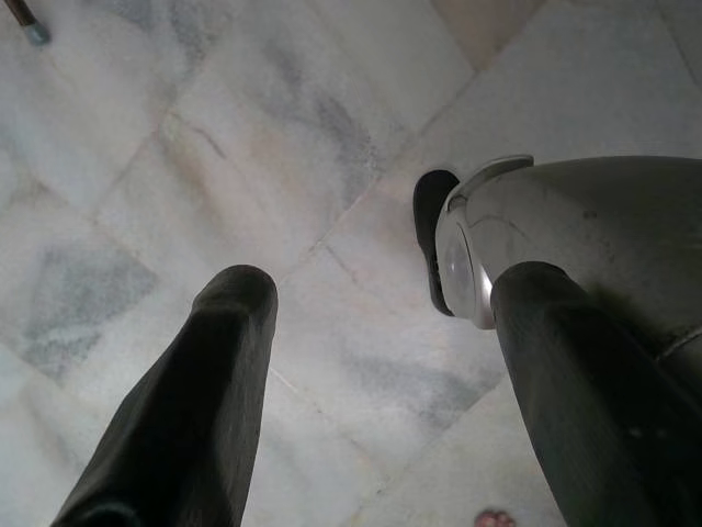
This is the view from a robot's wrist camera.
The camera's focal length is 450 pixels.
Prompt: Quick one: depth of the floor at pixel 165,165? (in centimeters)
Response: 59.9 centimeters.

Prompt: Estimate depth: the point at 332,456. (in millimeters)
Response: The depth is 641 millimeters.

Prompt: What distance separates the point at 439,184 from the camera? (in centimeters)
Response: Roughly 56.1 centimeters from the viewpoint.

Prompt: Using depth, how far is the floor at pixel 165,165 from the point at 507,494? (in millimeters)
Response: Straight line: 660 millimeters.

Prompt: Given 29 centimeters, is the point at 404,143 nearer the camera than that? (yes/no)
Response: No.

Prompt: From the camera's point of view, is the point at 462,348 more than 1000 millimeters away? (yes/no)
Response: No.

